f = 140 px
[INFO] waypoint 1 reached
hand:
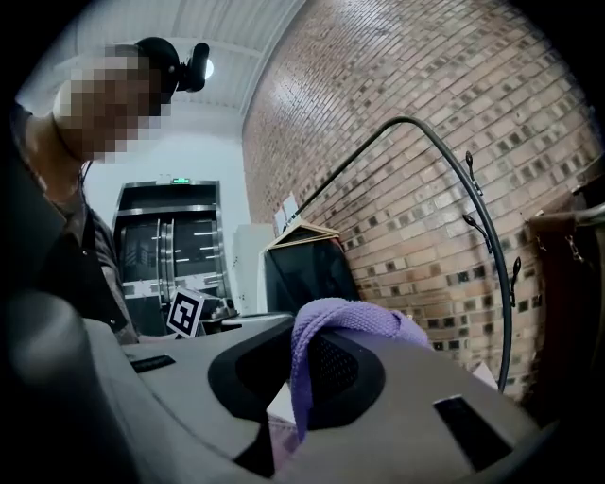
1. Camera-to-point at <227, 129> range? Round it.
285 centimeters
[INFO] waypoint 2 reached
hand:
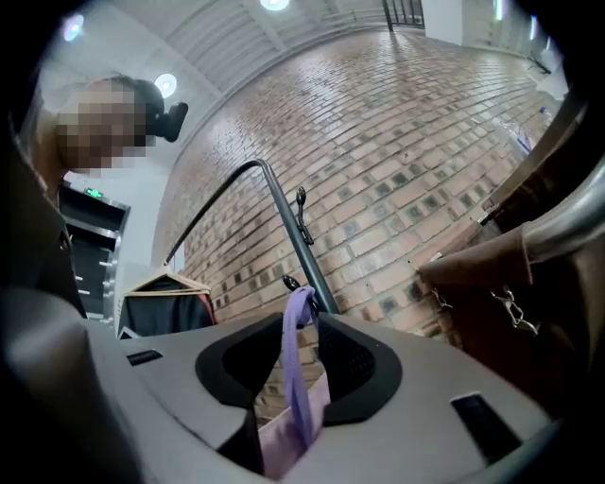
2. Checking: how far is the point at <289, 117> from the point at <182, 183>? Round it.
165 centimeters
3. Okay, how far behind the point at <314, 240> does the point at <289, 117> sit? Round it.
28 centimeters
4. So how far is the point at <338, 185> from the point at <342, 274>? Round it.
32 centimeters
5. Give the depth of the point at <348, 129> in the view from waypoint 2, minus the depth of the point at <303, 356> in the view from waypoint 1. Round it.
47 centimeters
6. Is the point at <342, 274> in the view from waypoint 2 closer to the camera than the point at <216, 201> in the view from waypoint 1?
yes
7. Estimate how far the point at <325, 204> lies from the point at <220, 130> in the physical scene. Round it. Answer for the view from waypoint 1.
379 centimeters
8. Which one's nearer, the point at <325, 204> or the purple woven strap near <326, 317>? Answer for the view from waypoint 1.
the purple woven strap near <326, 317>
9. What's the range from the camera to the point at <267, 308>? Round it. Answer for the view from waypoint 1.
74 centimeters
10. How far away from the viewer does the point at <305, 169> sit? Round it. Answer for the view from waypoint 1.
113 centimeters
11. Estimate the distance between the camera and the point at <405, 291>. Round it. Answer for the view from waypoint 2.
34 centimeters
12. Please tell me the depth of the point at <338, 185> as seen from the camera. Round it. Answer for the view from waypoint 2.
50 centimeters
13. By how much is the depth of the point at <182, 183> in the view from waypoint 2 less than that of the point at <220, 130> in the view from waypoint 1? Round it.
127 centimeters
